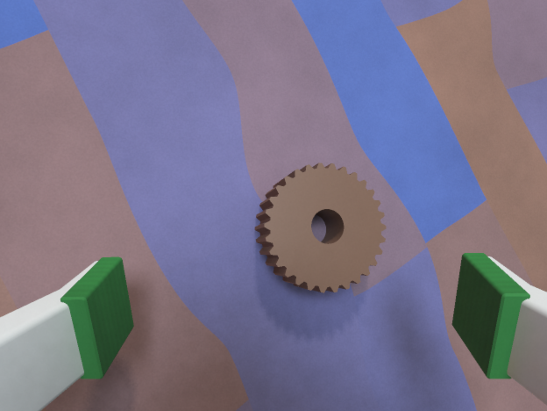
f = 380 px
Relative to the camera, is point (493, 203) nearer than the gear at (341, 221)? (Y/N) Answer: N
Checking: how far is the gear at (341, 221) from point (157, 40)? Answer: Roughly 10.9 cm in a straight line.
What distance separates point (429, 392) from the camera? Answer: Roughly 17.2 cm from the viewpoint.
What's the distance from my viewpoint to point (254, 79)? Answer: It's roughly 16.9 cm from the lens.
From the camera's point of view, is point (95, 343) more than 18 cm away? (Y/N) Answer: N
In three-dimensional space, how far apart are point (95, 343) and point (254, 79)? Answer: Just about 12.2 cm.
